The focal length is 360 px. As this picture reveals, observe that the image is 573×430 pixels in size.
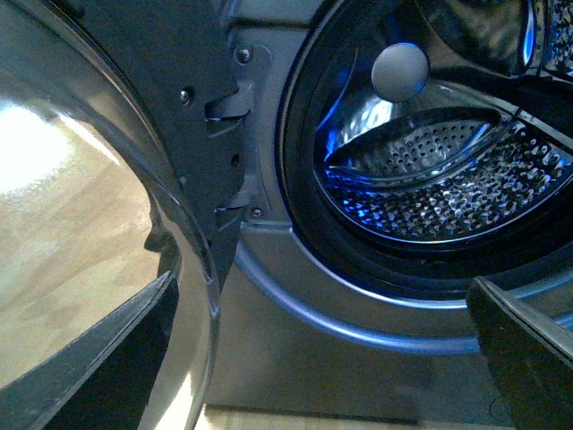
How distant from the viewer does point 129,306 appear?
81 millimetres

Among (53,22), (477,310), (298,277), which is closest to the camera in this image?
(477,310)

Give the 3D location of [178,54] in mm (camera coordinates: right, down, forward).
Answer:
(-64, -99, 212)

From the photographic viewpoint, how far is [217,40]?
0.786 feet

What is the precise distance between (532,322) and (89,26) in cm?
19.4

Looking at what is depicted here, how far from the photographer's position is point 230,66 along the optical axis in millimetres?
261

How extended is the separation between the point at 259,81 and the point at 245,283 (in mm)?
229

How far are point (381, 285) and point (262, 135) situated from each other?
24.7 cm

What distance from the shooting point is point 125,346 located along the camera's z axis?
73mm

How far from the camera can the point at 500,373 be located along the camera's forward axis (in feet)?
0.28

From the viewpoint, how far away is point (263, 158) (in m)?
0.34

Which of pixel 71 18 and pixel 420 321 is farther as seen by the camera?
pixel 420 321

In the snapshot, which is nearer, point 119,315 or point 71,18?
point 119,315

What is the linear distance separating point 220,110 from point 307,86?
0.256 feet

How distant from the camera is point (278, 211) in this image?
377 millimetres

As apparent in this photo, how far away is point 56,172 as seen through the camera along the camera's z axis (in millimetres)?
181

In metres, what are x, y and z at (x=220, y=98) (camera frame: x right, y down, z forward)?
(-0.050, -0.092, 0.270)

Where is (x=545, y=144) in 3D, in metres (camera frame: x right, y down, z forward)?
(0.414, -0.120, 0.564)

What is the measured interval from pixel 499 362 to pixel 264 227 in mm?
311

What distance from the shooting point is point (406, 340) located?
0.47m

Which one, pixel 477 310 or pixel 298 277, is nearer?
pixel 477 310

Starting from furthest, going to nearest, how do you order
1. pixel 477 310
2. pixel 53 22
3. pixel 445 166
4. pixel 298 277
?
pixel 445 166, pixel 298 277, pixel 53 22, pixel 477 310

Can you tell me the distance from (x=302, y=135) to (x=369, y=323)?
10.62 inches
